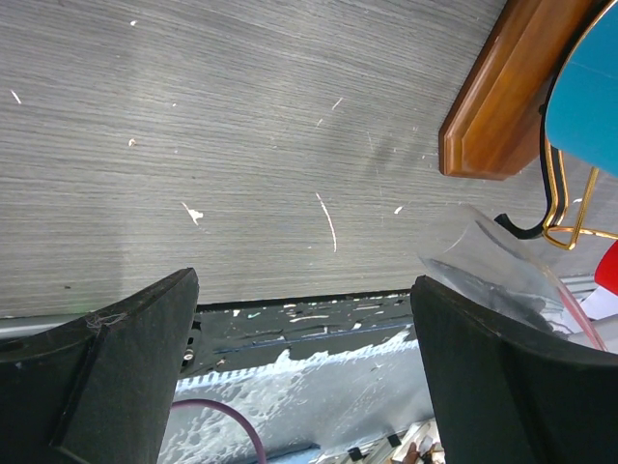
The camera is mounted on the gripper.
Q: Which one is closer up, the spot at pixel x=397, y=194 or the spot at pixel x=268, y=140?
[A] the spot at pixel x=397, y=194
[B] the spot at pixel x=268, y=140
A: B
